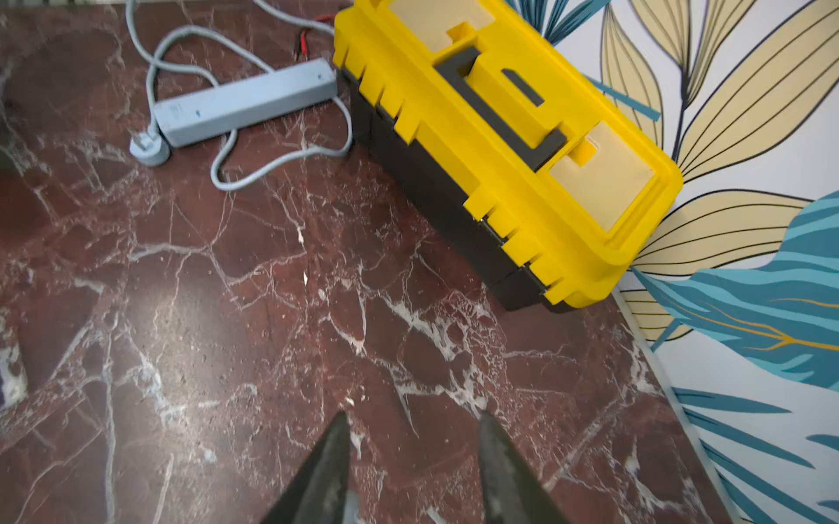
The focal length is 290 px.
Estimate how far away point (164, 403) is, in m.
0.296
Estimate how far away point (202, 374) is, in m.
0.310
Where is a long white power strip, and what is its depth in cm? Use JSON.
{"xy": [193, 117], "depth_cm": 36.4}
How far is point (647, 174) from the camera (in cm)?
27.4
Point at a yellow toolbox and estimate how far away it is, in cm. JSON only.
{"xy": [522, 164], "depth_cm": 24.6}
